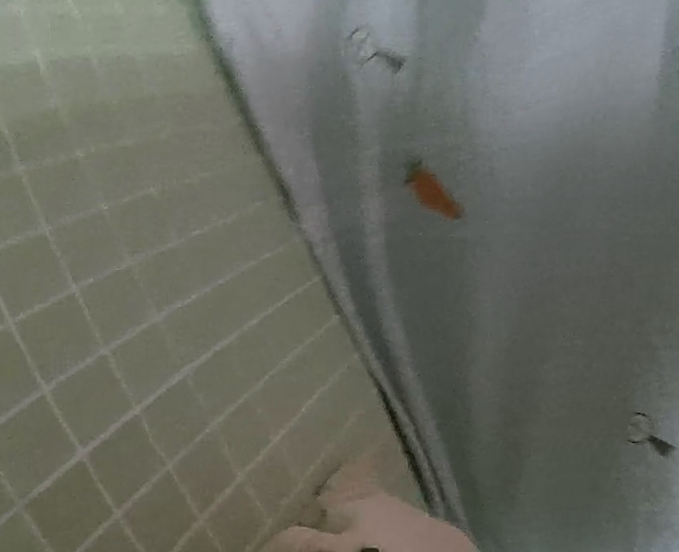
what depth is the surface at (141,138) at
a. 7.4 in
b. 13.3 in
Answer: b.
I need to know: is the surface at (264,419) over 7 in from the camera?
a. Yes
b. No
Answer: a.
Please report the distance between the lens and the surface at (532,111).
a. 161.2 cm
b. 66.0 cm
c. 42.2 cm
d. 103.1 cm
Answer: c.
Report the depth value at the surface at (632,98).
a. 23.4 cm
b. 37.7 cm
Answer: b.
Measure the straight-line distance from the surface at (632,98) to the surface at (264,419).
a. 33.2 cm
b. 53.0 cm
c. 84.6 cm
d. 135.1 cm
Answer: a.
